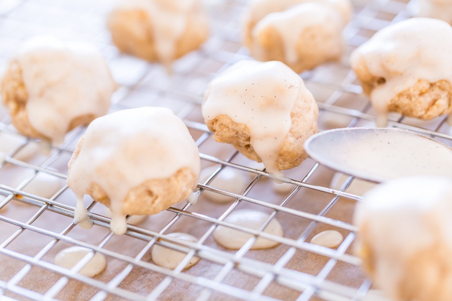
Comparing pixel [64, 93] and the golden brown dough at pixel [147, 190], the smaller distance from the camera belongs to the golden brown dough at pixel [147, 190].
The camera is separated from pixel [153, 151] by 25.7 cm.
The depth of pixel [441, 31] is 28.7 cm.
The z-distance from the camera to pixel [87, 51] is 31.2 cm.
Going straight from the golden brown dough at pixel [147, 190] to pixel [153, 151] covers 1.2 cm.
